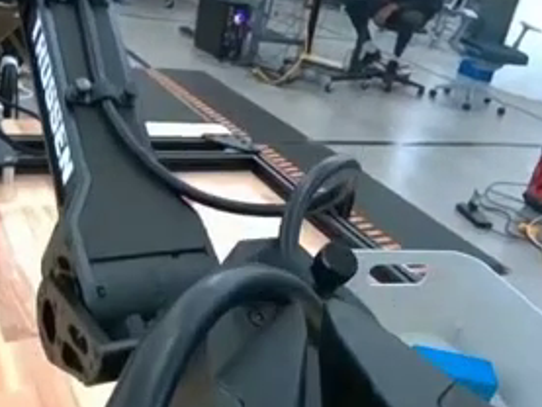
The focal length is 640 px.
> How far off is the surface at (470, 83) from whoever took this picture in inches?
That's 221.7 inches.
> Could you tell me how far apart the surface at (263, 364) and the surface at (57, 16) really are in inches?
About 11.0 inches apart.
> Nearer to camera: the surface at (45, 47), or the surface at (503, 243)?
The surface at (45, 47) is nearer.
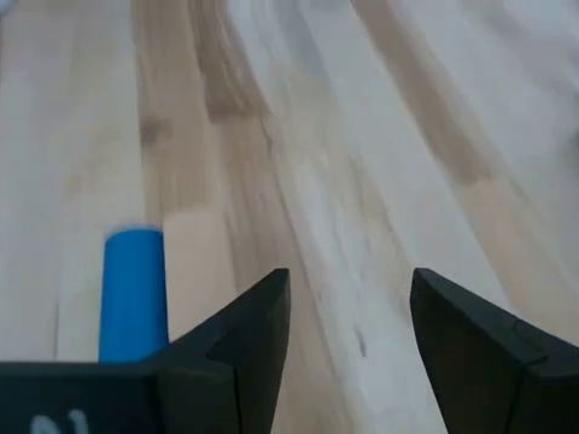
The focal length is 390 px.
> How far off is the surface at (538, 314) from whoever took this picture in inches?
That's 7.4 inches.
> Could you tell me how far apart the surface at (85, 158) and the surface at (510, 392) really are in inches?
About 9.9 inches apart.
> Nearer to camera: the surface at (11, 42), or the surface at (524, 129)?
The surface at (524, 129) is nearer.
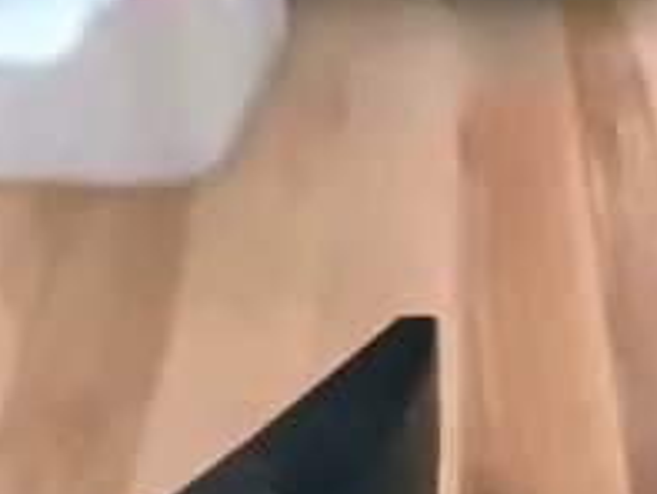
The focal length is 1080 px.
> How far off is the surface at (241, 95) from whoever took this picture in inches?
That's 16.3 inches.
> Could you tell me how far apart the surface at (78, 322) and the surface at (241, 95) really are in inches?
About 4.4 inches apart.
> Nearer to camera: the surface at (78, 322), or the surface at (405, 488)?
The surface at (405, 488) is nearer.
